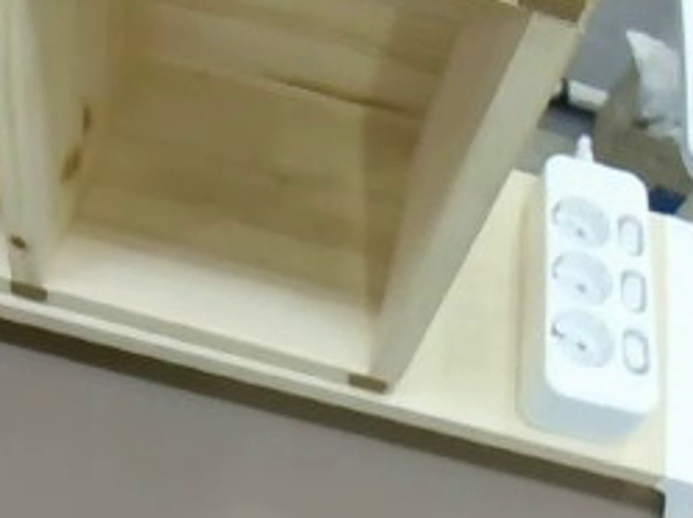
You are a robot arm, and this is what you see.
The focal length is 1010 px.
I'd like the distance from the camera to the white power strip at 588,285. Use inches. It's roughly 22.2 inches from the lens.
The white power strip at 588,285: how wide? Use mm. roughly 77 millimetres
